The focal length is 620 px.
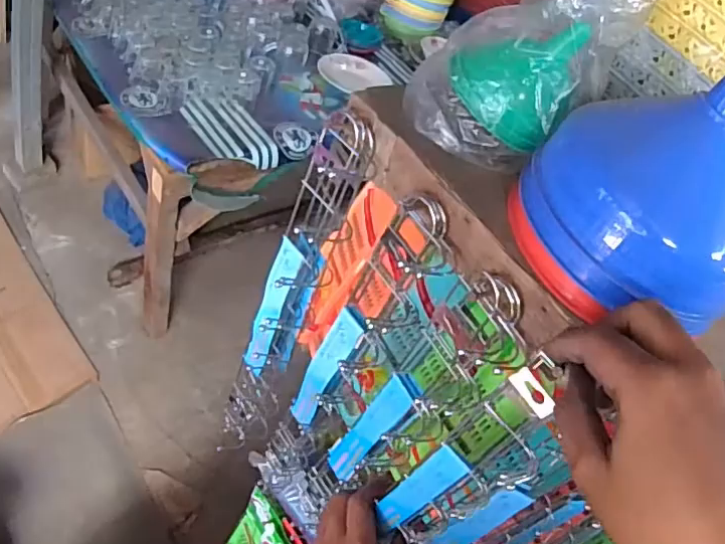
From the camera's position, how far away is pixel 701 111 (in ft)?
0.91

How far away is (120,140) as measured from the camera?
1615 millimetres

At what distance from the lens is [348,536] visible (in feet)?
1.54

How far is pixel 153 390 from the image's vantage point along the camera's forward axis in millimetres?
1497

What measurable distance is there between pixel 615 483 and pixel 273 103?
1.35 m

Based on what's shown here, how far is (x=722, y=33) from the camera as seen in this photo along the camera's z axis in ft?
1.08

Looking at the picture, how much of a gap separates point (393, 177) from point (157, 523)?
3.870ft

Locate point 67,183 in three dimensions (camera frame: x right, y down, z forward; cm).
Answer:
(-91.8, -30.9, 178.8)

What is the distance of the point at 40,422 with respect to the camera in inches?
51.24

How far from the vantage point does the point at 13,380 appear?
1.33 meters

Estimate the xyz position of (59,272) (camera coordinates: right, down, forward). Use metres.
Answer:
(-0.855, -0.027, 1.610)

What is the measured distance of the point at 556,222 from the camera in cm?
31.4

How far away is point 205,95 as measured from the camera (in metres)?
1.34

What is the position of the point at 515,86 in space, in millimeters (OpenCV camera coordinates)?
(88, -112, 348)
